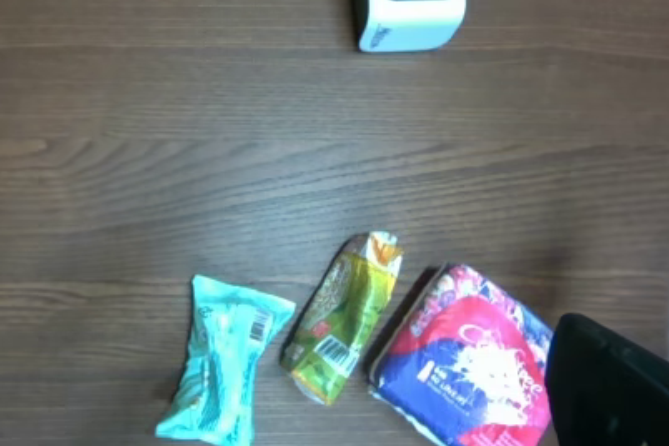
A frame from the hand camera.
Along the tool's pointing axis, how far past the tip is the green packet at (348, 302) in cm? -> Still 25.8 cm.
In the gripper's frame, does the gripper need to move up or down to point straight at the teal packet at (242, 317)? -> For pointing at the teal packet at (242, 317), the required vertical shift in the end effector's frame is down.
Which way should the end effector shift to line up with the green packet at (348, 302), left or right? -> Right, no doubt.
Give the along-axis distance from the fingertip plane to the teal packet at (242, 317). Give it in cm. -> Approx. 25.9 cm.
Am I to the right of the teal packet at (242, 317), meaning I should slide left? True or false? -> true
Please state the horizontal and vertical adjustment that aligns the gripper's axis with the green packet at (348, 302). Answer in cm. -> You'd move 7.3 cm to the right and 21.9 cm down.
